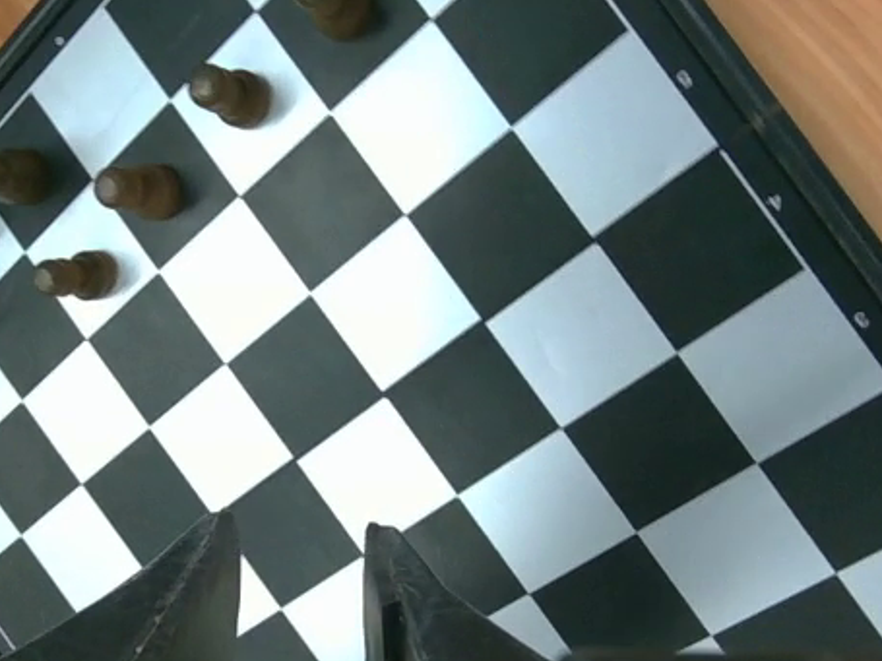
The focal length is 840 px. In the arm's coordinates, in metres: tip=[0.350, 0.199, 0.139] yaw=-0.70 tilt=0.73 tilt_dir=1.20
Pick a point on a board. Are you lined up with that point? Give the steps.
Board: pixel (518, 320)
Spot straight below the gripper: (410, 433)
Gap right in the image: about 0.030 m
Gap up in the image: about 0.032 m
Image right, in the arm's axes = (cos(yaw), sin(yaw)) = (cos(-0.70), sin(-0.70)) = (0.765, -0.644)
Image up, in the arm's axes = (-sin(yaw), cos(yaw)) = (0.644, 0.765)
Move = gap right * image right + gap up * image up = 0.030 * (0.765, -0.644) + 0.032 * (0.644, 0.765) = (0.044, 0.005) m
Target = tip + move = (0.350, 0.199) + (0.044, 0.005) = (0.394, 0.204) m
Length of the move = sqrt(0.044^2 + 0.005^2) = 0.044 m
Lined up (within 0.02 m)? 0.044 >= 0.02, so no
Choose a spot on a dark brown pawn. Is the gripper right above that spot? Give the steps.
Dark brown pawn: pixel (136, 188)
Spot straight below the gripper: (410, 433)
Gap right in the image: about -0.073 m
Gap up in the image: about 0.069 m
Image right, in the arm's axes = (cos(yaw), sin(yaw)) = (cos(-0.70), sin(-0.70)) = (0.765, -0.644)
Image up, in the arm's axes = (-sin(yaw), cos(yaw)) = (0.644, 0.765)
Move = gap right * image right + gap up * image up = -0.073 * (0.765, -0.644) + 0.069 * (0.644, 0.765) = (-0.011, 0.100) m
Target = tip + move = (0.350, 0.199) + (-0.011, 0.100) = (0.339, 0.299) m
Length of the move = sqrt((-0.011)^2 + 0.100^2) = 0.101 m
Lined up (within 0.02 m)? 0.101 >= 0.02, so no
